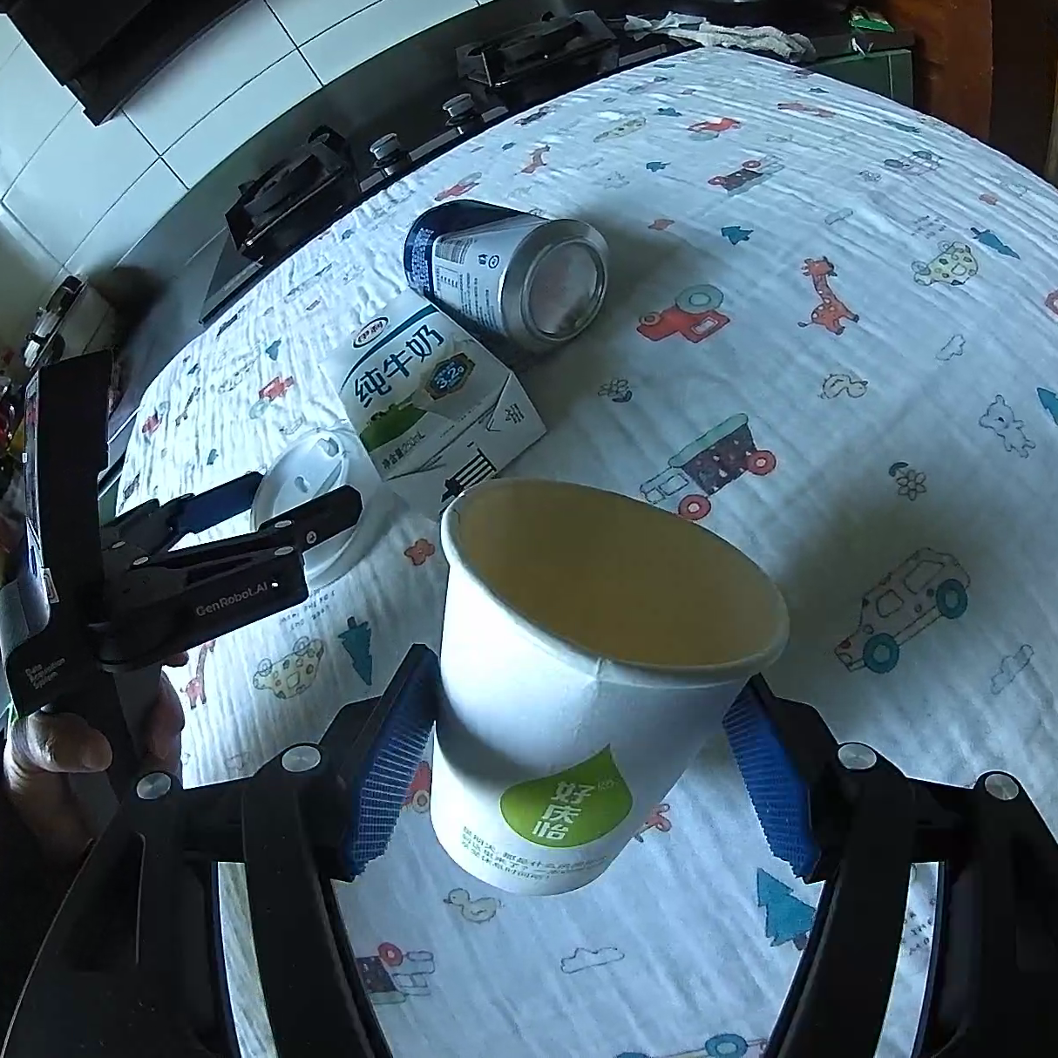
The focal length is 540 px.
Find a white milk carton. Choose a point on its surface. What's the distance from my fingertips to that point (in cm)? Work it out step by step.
Where the fingertips would meet: pixel (577, 666), depth ~ 12.9 cm
White milk carton: pixel (437, 410), depth ~ 19.5 cm
Ahead = object depth - fingertip depth = 19.5 - 12.9 = 6.6 cm
Right of the fingertips ~ -5.2 cm
Down from the fingertips ~ -7.7 cm
Total distance = sqrt(ahead**2 + right**2 + down**2) = sqrt(6.6**2 + (-5.2)**2 + (-7.7)**2) = 11.4 cm
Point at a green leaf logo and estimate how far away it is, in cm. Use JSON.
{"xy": [567, 808], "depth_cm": 8.8}
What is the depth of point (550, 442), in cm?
22.5
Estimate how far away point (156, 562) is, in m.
0.145
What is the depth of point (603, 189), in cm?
30.7
